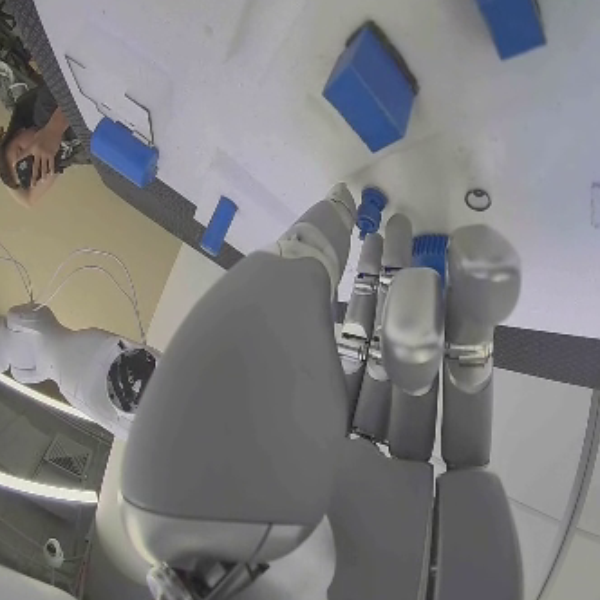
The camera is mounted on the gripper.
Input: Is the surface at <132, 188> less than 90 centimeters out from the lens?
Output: Yes
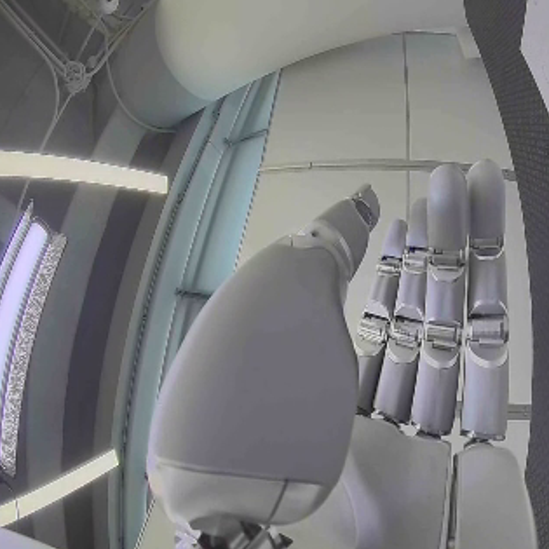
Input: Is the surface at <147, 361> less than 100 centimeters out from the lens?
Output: No
